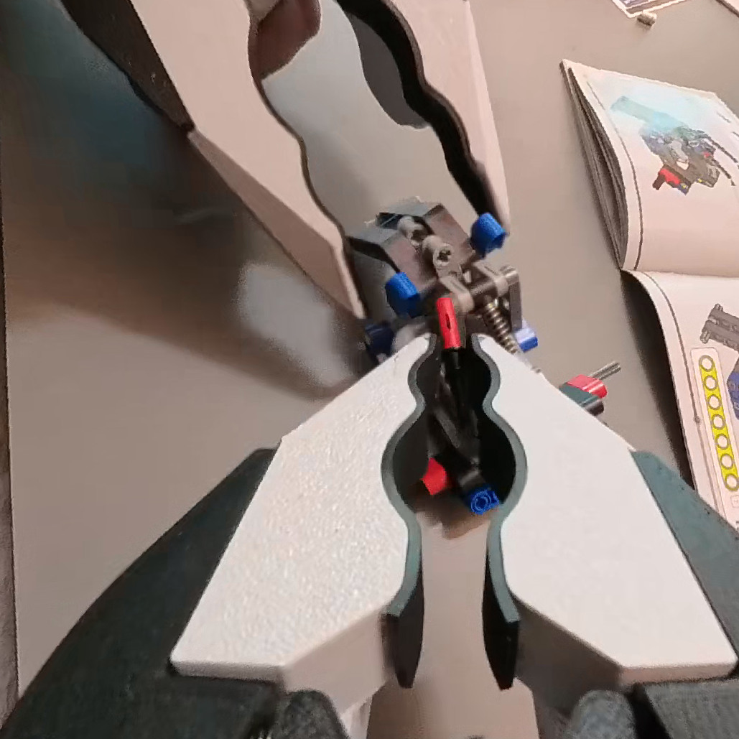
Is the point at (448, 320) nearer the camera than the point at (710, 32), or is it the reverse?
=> the point at (448, 320)
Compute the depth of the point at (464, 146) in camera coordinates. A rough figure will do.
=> approximately 17 cm
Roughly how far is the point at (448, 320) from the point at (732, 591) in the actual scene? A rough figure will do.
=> approximately 10 cm
